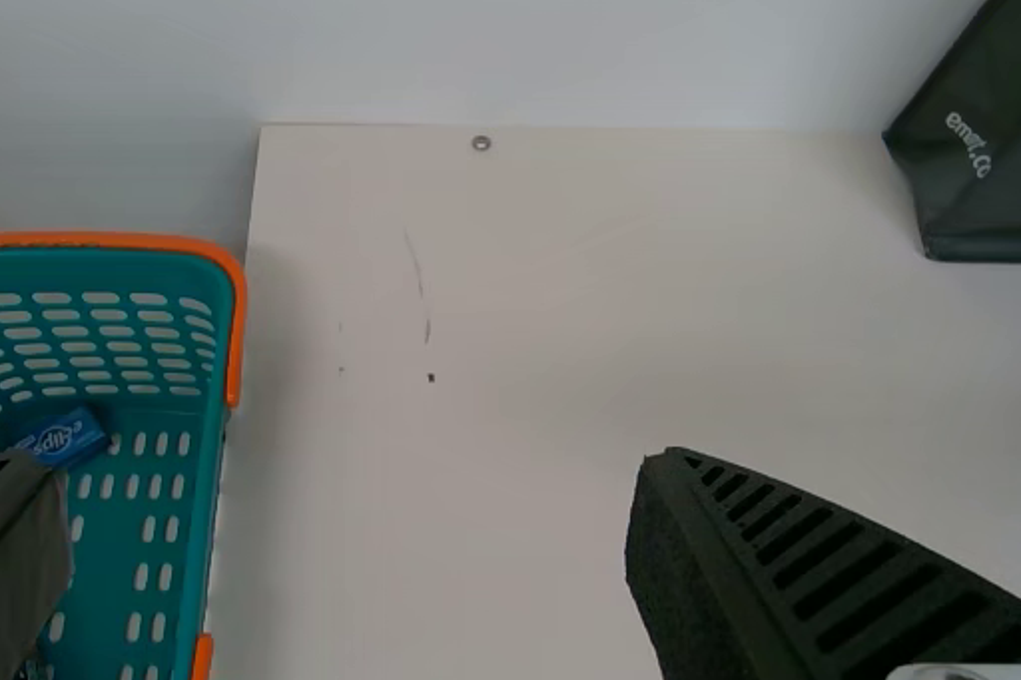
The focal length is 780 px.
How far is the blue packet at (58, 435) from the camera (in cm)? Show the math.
Real size ≈ 4.2 cm
Endpoints: (50, 419), (73, 465)
Size in the image = √((73 − 50)² + (465 − 419)²) = 51 px
Depth = focal length × real size / size in the image = 780 × 4.2 / 51 = 64.2 cm
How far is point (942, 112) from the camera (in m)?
0.539
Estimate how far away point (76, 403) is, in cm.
62.7
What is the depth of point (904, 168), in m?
0.574
